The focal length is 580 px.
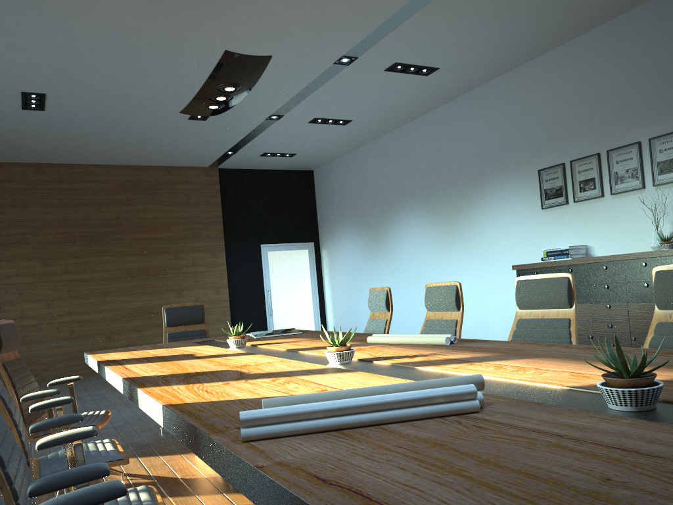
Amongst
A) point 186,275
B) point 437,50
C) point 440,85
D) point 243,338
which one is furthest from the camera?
point 186,275

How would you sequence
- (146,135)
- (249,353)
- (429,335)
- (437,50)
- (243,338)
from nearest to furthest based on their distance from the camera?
(429,335) < (249,353) < (243,338) < (437,50) < (146,135)

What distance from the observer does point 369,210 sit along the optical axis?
1064 cm

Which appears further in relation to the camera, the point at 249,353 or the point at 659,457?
the point at 249,353

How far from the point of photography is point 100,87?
22.3ft

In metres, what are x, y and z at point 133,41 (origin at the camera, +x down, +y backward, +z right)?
(-2.32, -5.68, -1.98)

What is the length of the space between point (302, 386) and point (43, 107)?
6.75 metres

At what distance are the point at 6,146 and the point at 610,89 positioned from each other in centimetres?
836

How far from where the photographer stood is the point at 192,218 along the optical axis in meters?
11.1

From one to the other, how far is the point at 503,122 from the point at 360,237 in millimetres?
4006

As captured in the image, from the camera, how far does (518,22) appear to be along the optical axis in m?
6.01

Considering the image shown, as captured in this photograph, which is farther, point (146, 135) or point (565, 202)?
point (146, 135)

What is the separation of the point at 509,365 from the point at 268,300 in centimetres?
990

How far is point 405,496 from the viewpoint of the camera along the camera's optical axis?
0.95m

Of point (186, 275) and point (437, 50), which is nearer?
point (437, 50)

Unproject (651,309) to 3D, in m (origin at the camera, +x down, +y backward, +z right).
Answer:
(0.27, -5.17, 2.80)

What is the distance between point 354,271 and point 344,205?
52.2 inches

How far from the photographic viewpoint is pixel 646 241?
5952mm

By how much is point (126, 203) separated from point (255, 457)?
1019 centimetres

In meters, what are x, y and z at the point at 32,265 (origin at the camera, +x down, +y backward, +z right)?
(-0.24, -9.83, -5.13)

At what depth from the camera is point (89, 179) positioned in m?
10.3

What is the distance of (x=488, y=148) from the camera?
25.7ft

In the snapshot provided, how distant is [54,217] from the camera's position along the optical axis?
1002cm
